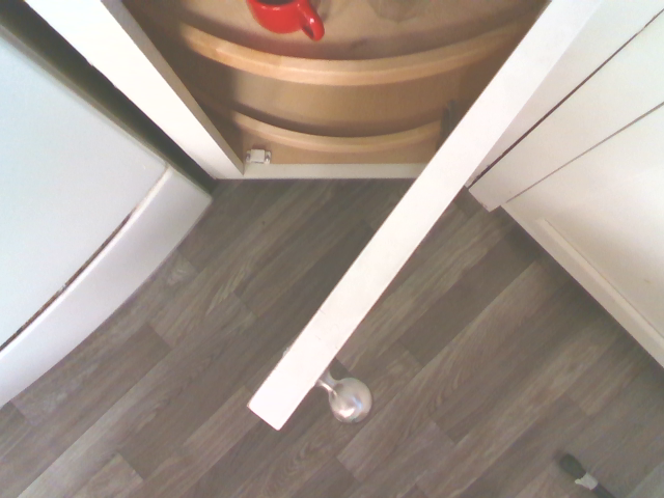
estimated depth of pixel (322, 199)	114.0 cm
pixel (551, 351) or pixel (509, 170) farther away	pixel (551, 351)
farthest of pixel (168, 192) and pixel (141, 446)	pixel (141, 446)
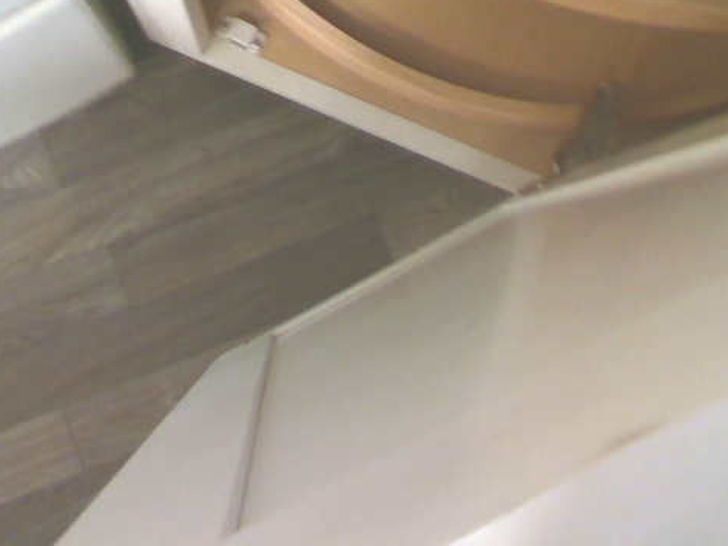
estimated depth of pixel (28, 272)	91.8 cm
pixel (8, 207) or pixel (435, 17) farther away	pixel (8, 207)
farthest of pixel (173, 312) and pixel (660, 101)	pixel (173, 312)
